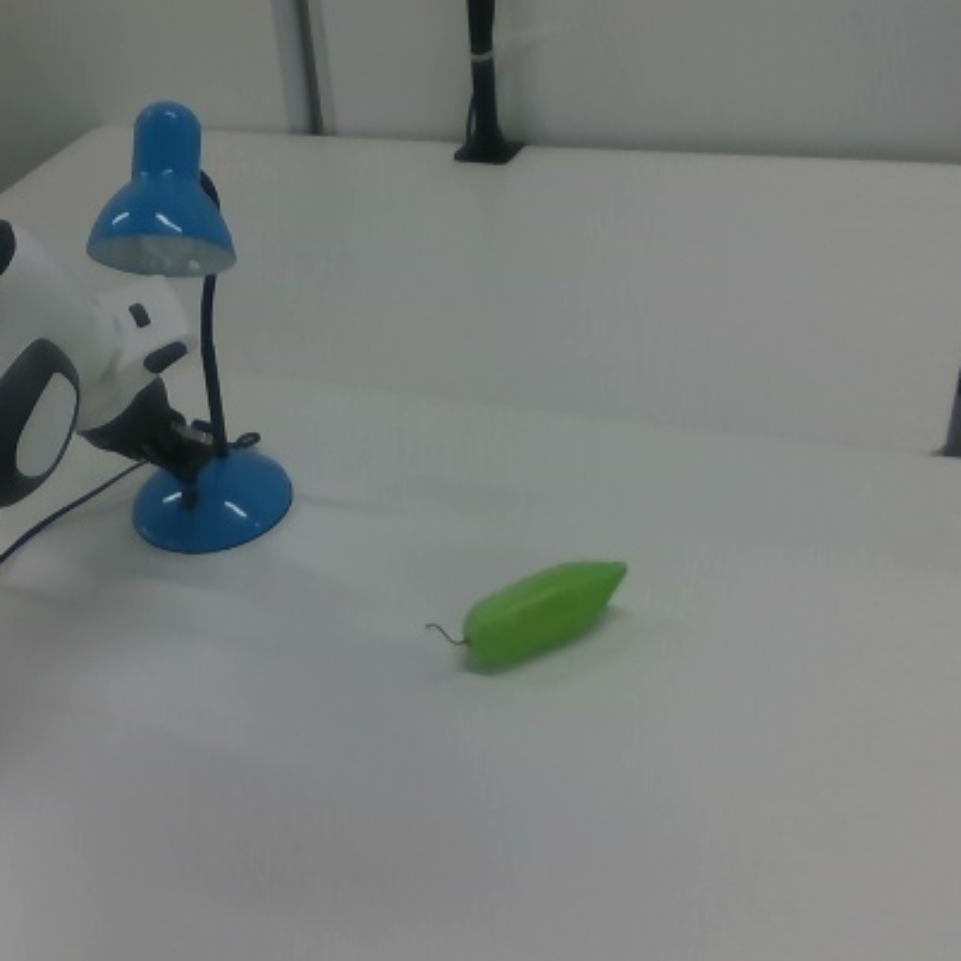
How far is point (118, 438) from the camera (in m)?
1.075
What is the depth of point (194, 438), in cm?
111.6
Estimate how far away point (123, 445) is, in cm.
108.6
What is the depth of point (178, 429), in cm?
111.4
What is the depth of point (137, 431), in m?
1.077
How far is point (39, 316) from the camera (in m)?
0.930
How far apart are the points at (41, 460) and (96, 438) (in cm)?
14.1
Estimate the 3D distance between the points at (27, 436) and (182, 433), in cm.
21.2
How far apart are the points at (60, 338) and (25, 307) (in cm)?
4.2
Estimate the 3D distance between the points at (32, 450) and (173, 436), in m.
0.195
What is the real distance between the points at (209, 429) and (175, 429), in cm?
2.7
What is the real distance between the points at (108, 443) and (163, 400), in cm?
5.3
